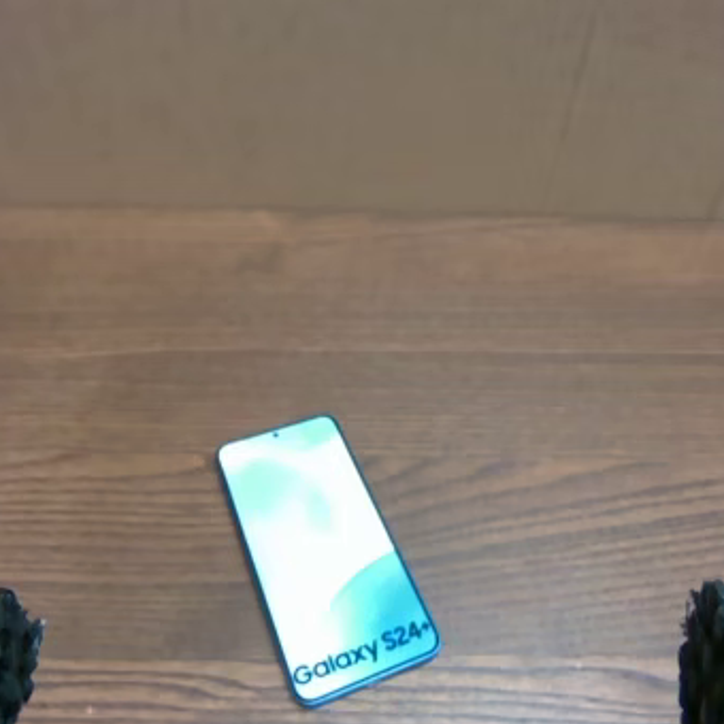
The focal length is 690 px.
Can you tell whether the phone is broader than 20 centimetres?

No.

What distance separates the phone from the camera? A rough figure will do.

Roughly 34 centimetres.

